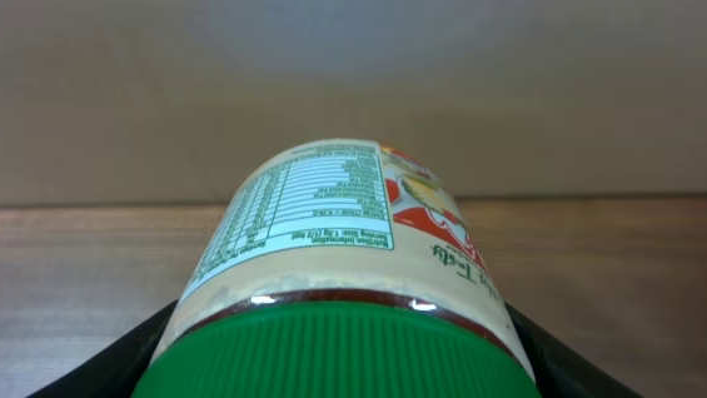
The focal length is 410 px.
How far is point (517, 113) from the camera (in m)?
0.23
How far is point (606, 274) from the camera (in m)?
0.28
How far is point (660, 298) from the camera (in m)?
0.28
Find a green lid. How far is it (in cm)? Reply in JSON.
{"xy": [334, 348], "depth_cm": 5.3}
